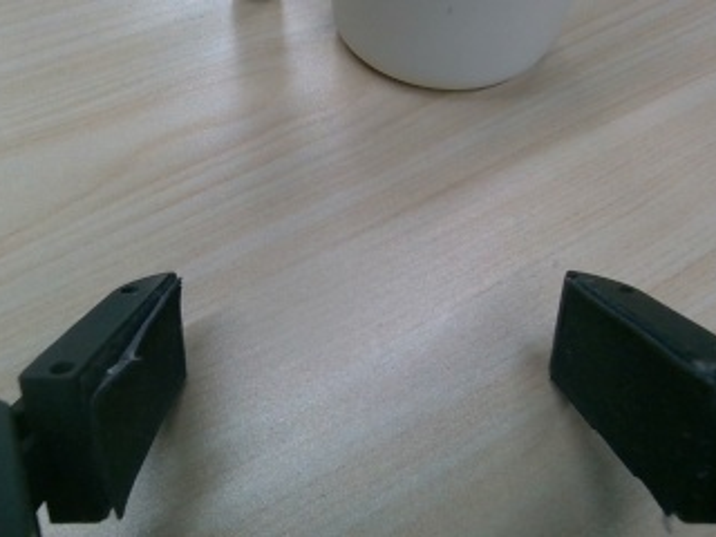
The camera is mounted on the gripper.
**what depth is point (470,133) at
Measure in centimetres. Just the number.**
14.0

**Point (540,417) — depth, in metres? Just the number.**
0.103

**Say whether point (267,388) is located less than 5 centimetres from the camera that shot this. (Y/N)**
N.

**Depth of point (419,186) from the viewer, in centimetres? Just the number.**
12.9

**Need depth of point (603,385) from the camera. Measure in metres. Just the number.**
0.081

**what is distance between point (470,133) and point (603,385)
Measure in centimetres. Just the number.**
8.2

